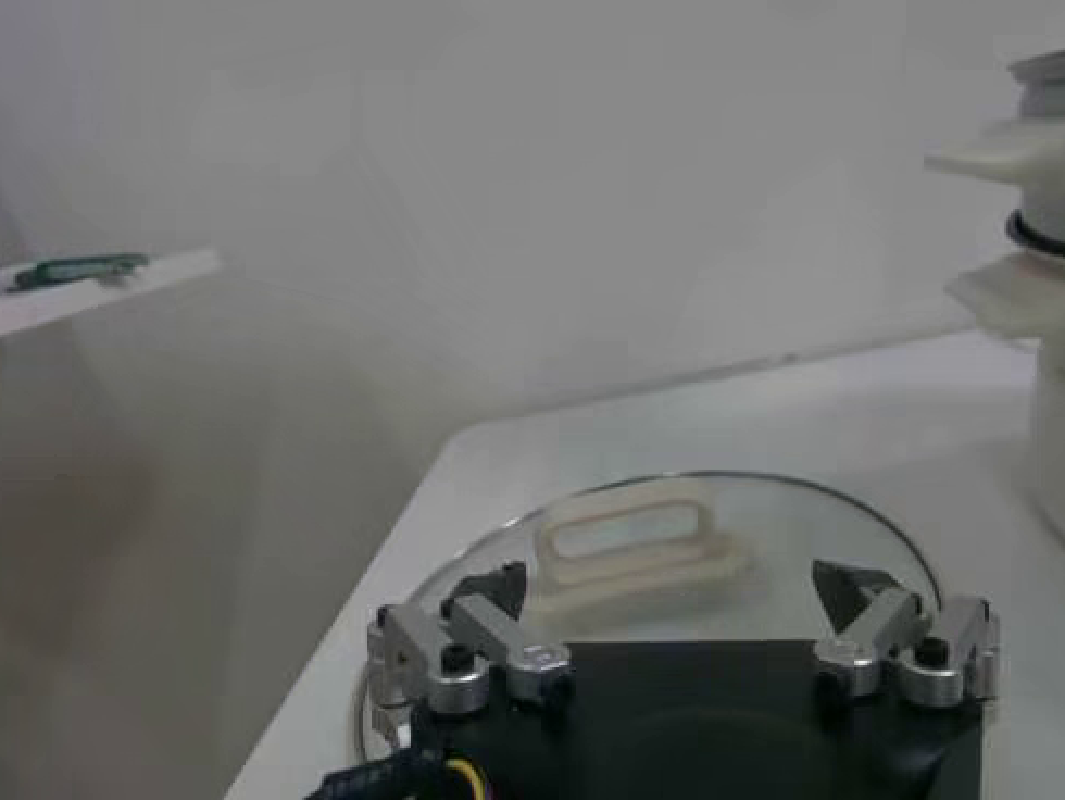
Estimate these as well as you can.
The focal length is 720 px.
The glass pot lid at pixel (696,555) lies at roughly 33 cm from the camera.
